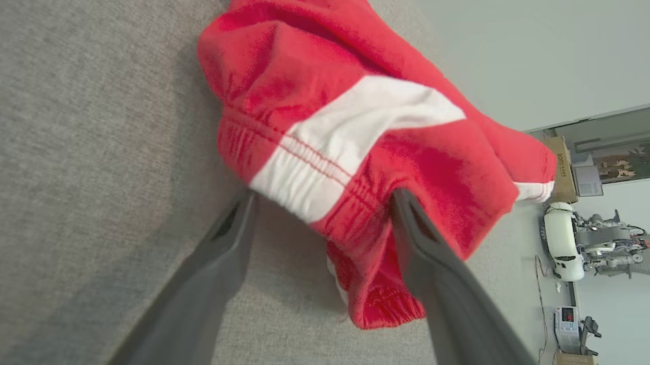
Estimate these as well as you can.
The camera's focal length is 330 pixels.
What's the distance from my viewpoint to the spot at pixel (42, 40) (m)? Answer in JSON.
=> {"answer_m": 0.090}
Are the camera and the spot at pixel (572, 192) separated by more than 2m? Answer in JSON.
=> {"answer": true}
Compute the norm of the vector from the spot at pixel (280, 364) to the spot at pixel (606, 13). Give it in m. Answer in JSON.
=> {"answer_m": 0.919}
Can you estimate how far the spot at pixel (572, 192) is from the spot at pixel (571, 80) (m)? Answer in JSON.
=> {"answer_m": 2.423}
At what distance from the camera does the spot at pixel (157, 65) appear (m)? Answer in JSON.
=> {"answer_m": 0.115}
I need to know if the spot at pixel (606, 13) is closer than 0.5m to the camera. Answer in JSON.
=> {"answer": false}
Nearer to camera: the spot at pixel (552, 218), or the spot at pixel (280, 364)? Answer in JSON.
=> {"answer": "spot at pixel (280, 364)"}
